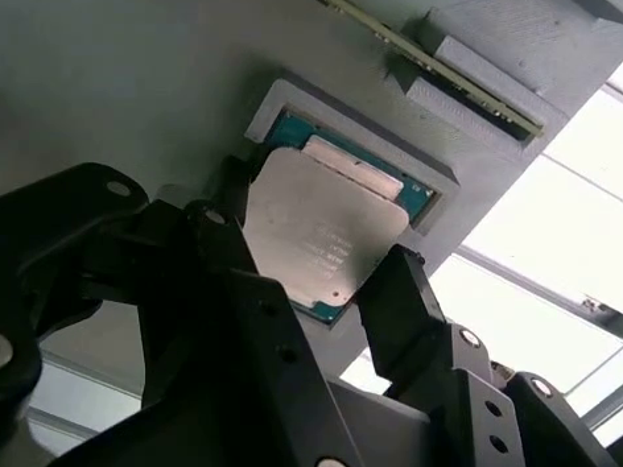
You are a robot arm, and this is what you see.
[request] Which has the larger distance to the camera, point (77, 348) or the cpu seen at (322, 222)? Reply in plain English.
[reply] It's point (77, 348).
[request] For point (44, 305) and point (317, 158), which is farther from the camera? Reply in plain English.
[reply] Point (317, 158).
[request] depth of the tray seen at (126, 58)
Reply in plain English.
[reply] Close to 13.7 cm.
[request] What's the length of the vector from point (466, 74) to the cpu seen at (322, 222)? Reply in plain English.
[reply] 5.1 cm
[request] What is the depth value of point (269, 223)? Reply in plain English.
[reply] I'd say 14.3 cm.
[request] Of point (424, 199) and point (618, 9), which sits deeper in the scene? Reply in plain English.
[reply] point (424, 199)
[request] Let me know the depth of point (466, 74). Reply in plain English.
[reply] Its depth is about 11.7 cm.
